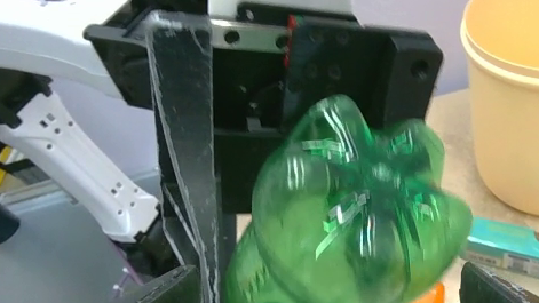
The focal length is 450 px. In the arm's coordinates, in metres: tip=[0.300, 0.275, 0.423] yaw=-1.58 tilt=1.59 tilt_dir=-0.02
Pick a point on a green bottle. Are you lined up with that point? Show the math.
Green bottle: pixel (355, 229)
Going straight down, the gripper lands at: (328, 273)
Offset right in the picture: about 0.016 m
Offset up in the picture: about -0.014 m (measured parallel to the ground, though from here the point appears above the landing spot)
Picture right, in the arm's axes = (cos(yaw), sin(yaw)) = (cos(-1.58), sin(-1.58)) = (-0.009, -1.000)
Picture up, in the arm's axes = (-sin(yaw), cos(yaw)) = (1.000, -0.009)
Move = offset right * picture right + offset up * picture up = 0.016 * (-0.009, -1.000) + (-0.014) * (1.000, -0.009) = (-0.014, -0.016) m
New position = tip + move = (0.300, 0.275) + (-0.014, -0.016) = (0.286, 0.259) m
Distance to move = sqrt((-0.014)^2 + (-0.016)^2) = 0.021 m
Lined up (within 0.02 m)? 0.021 >= 0.02, so no
